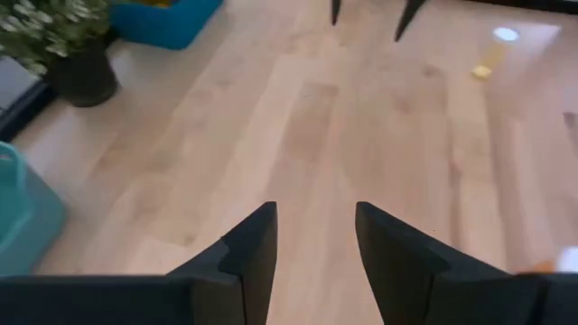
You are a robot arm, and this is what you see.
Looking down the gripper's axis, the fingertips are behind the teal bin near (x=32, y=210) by 4.3 in.
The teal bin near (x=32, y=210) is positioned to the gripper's left.
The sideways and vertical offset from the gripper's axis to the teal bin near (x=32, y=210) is 8.6 in to the left and 2.3 in down.
